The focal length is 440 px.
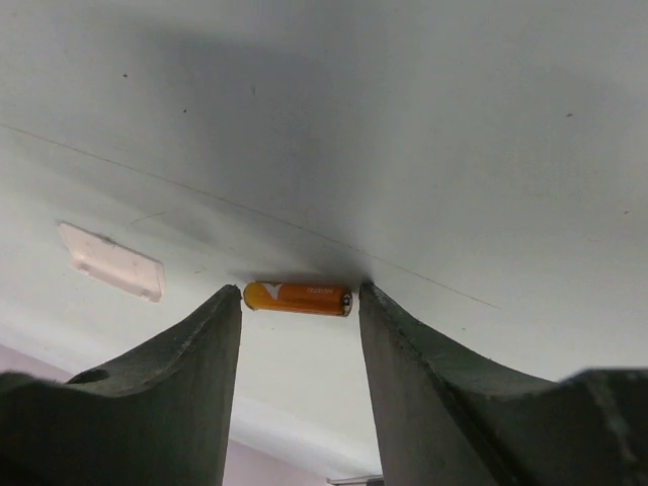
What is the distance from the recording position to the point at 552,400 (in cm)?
4.2

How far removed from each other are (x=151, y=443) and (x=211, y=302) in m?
0.067

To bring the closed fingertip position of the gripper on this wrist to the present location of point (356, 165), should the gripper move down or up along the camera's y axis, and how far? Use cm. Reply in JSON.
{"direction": "up", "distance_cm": 3.6}

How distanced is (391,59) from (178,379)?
2.66 inches

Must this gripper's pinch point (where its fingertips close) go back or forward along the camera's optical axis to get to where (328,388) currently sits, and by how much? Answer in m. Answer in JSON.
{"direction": "forward", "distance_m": 0.112}

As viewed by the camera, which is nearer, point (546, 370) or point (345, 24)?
point (345, 24)

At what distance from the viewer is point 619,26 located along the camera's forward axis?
0.210 feet

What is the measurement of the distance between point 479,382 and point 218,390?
0.064 meters

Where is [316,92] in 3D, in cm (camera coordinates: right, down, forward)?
(-0.2, -3.1, 8.9)

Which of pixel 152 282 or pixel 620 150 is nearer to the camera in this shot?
pixel 620 150

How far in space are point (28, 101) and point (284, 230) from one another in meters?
0.083

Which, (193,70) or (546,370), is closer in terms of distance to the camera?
(193,70)

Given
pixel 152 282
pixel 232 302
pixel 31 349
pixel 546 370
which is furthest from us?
pixel 31 349

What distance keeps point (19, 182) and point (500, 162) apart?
0.175m

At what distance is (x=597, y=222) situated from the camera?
0.309 ft

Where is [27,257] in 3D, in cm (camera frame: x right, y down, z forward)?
(-17.4, 0.9, 24.6)

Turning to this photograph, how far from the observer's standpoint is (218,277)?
0.181 metres

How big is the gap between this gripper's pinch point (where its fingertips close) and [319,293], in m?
0.008

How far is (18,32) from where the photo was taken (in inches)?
3.96

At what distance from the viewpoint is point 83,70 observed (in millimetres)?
105

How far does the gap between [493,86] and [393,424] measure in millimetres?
74

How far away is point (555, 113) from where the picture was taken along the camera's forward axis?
0.077m

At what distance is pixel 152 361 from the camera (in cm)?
8.2

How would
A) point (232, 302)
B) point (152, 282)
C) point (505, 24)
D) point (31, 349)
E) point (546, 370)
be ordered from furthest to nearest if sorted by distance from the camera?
1. point (31, 349)
2. point (152, 282)
3. point (546, 370)
4. point (232, 302)
5. point (505, 24)

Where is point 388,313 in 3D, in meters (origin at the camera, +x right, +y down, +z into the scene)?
(0.017, 0.018, 0.115)

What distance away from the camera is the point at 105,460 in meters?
0.053

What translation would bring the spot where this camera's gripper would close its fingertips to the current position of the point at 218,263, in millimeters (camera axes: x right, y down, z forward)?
(-34, -10, 21)
